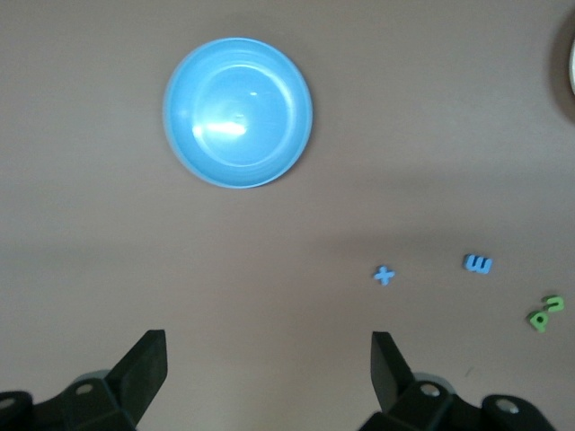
Q: At which pixel can you see a blue plate, and how far away, in meters? Answer "not visible" if you can't see it.
A: (238, 111), 0.491 meters
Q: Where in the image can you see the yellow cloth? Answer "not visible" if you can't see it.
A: not visible
Q: Figure out whether the cross @ (384, 276) lies left or right of the hand. Tell me briefly. Answer "not visible" if you can't see it.
A: Right, that's it.
